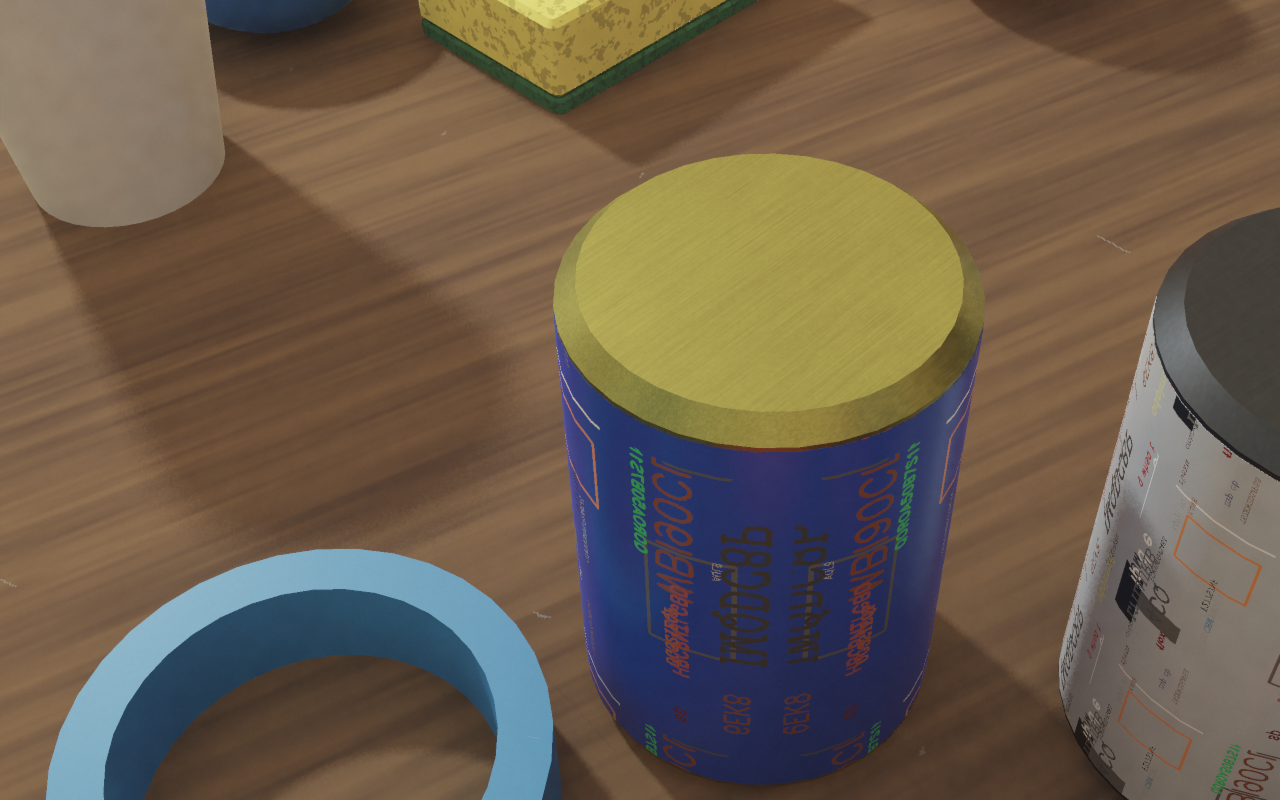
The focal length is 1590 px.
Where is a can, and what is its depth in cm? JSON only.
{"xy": [763, 456], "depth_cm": 25.0}
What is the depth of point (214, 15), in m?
0.503
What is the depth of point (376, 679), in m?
0.348
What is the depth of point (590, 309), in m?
0.266
